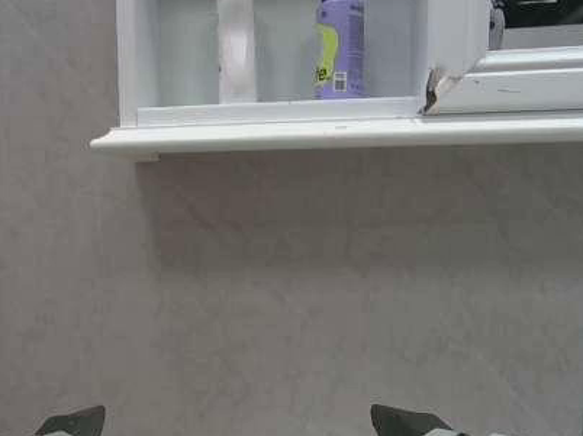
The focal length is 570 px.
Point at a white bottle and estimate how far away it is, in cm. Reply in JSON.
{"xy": [237, 25], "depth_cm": 52.6}
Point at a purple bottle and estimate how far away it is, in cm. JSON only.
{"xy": [341, 34], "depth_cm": 50.2}
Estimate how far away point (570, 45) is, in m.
0.49
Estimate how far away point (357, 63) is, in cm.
51.0
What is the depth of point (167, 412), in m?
0.67
